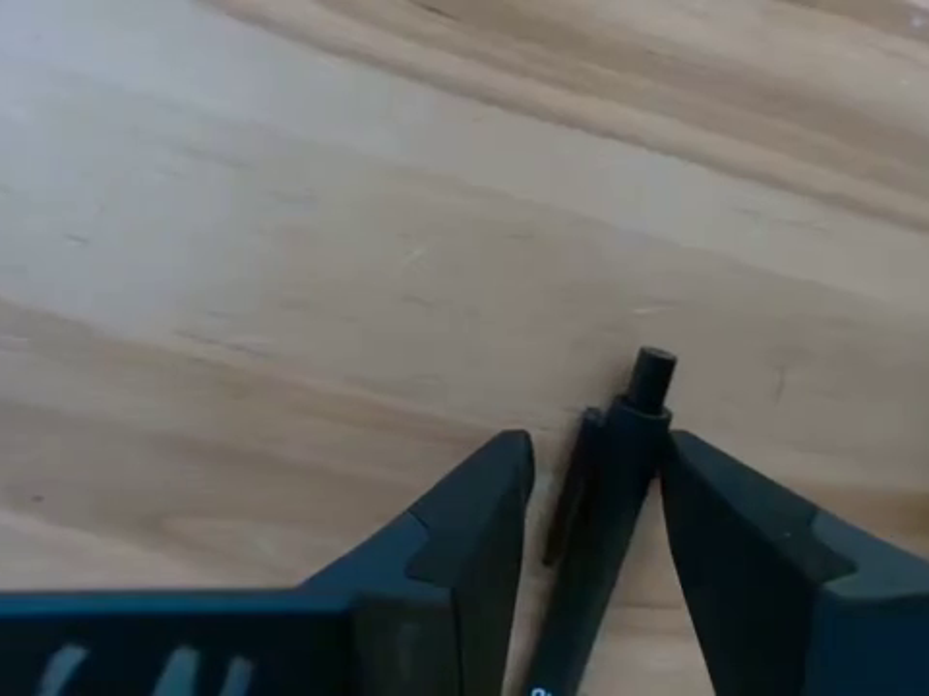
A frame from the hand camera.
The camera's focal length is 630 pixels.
Q: How far do the arm's fingertips sit from the black pen located at 620,464? Answer in a sentence.
A: Distance is 1.0 cm.
